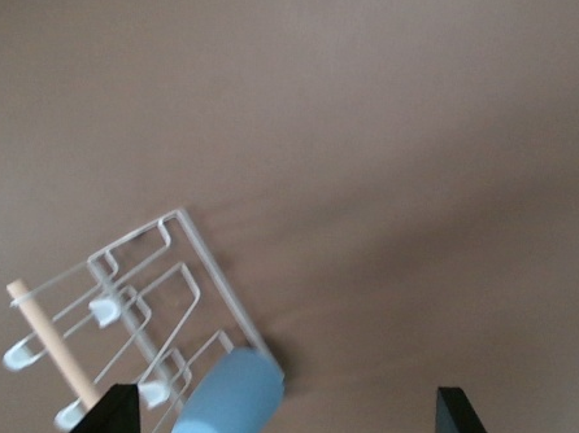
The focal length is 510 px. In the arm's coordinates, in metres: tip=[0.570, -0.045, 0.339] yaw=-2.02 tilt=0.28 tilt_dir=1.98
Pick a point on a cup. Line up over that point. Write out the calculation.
Cup: pixel (227, 412)
Going straight down, the gripper lands at: (376, 166)
Gap right in the picture ~ -0.117 m
Gap up in the picture ~ -0.196 m
Picture right, in the arm's axes = (cos(yaw), sin(yaw)) = (cos(-2.02), sin(-2.02)) = (-0.434, -0.901)
Picture up, in the arm's axes = (-sin(yaw), cos(yaw)) = (0.901, -0.434)
Move = gap right * picture right + gap up * picture up = -0.117 * (-0.434, -0.901) + (-0.196) * (0.901, -0.434) = (-0.126, 0.190) m
Target = tip + move = (0.570, -0.045) + (-0.126, 0.190) = (0.444, 0.145) m
Distance to move = sqrt((-0.126)**2 + 0.190**2) = 0.228 m
Lined up already (within 0.02 m)? 0.228 >= 0.02, so no
